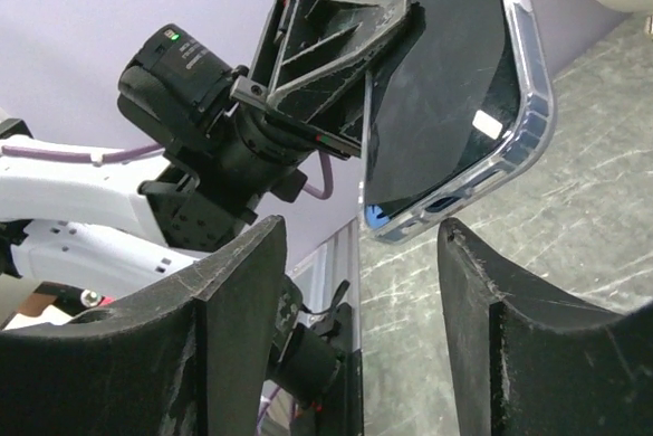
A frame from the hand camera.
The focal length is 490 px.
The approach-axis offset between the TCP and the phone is 1.3 cm.
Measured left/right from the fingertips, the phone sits 2.7 cm right.
